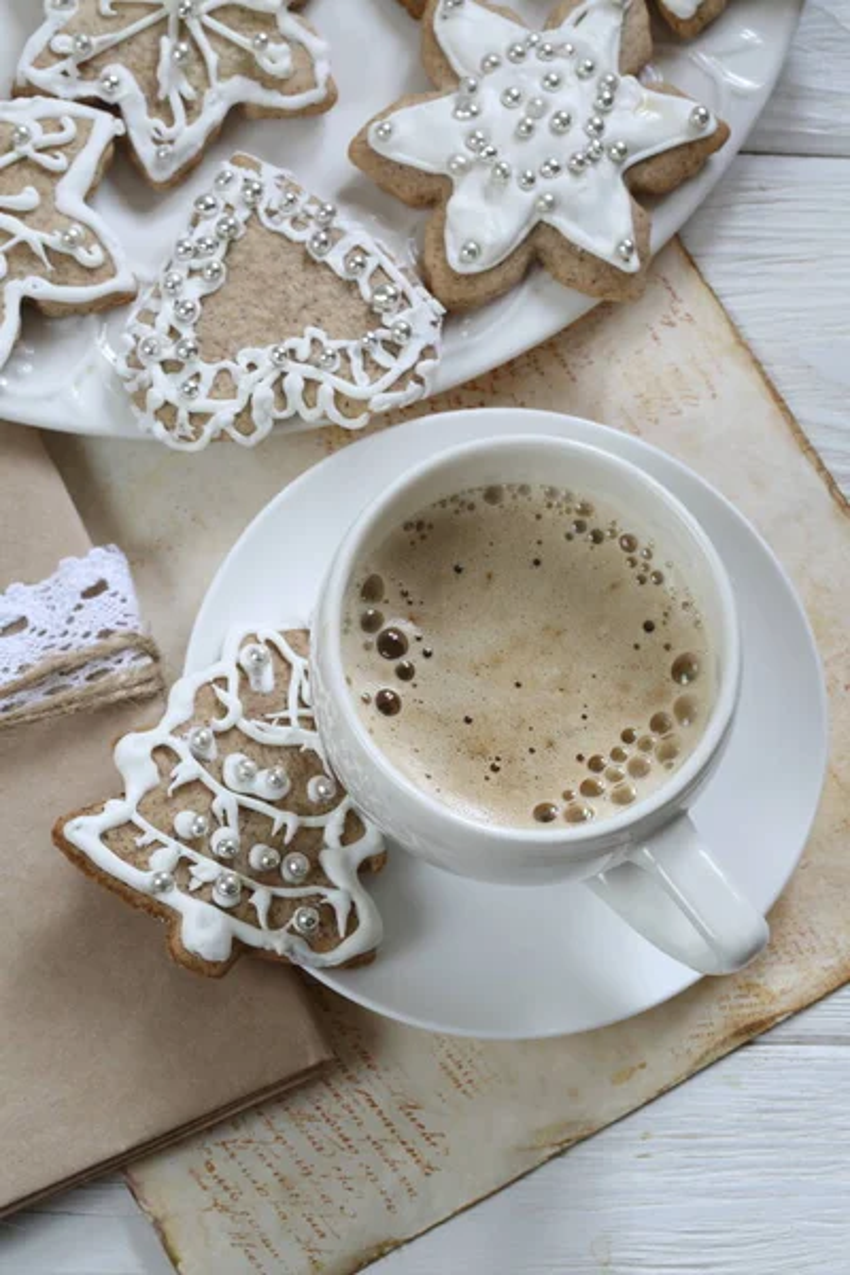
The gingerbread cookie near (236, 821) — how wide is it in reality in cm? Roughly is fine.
7 cm
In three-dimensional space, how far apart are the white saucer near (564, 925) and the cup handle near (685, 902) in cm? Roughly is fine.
7 cm
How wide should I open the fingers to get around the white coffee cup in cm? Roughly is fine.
9 cm
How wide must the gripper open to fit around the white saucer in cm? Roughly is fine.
15 cm
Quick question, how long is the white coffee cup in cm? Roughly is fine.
12 cm
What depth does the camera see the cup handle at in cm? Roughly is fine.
51 cm
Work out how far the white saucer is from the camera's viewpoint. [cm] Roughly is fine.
58 cm
